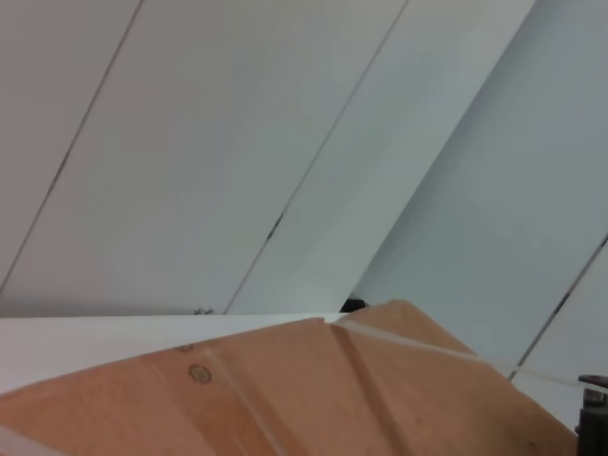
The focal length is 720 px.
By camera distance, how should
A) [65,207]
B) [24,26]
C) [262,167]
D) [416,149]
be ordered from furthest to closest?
1. [416,149]
2. [262,167]
3. [65,207]
4. [24,26]

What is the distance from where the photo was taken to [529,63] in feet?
4.158

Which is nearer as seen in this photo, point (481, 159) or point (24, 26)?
point (24, 26)

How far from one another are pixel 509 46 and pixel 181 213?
0.705m

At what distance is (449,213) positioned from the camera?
52.59 inches

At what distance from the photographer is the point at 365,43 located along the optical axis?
38.07 inches

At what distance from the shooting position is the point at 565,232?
4.033ft

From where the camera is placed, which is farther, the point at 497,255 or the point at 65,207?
the point at 497,255

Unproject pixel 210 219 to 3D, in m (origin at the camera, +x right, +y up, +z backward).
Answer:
(-0.123, 0.011, -0.946)

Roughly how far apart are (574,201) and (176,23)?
0.778m

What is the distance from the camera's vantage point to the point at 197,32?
756 mm

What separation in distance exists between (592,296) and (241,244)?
600 mm

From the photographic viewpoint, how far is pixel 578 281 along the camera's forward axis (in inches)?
47.89

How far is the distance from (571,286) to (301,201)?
0.494m

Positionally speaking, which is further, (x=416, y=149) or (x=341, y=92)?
(x=416, y=149)

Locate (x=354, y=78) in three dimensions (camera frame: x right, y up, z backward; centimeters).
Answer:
(6.9, 20.4, -99.5)

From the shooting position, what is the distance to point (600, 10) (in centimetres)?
121.5

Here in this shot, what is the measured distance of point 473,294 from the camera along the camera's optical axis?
131.2 centimetres

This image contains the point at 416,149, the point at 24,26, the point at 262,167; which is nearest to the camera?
the point at 24,26

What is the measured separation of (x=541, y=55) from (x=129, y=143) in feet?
2.592

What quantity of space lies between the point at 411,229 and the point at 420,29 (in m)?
0.445

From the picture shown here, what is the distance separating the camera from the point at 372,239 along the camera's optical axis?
1.334 meters

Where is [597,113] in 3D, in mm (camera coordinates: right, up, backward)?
(483, 189, -1212)
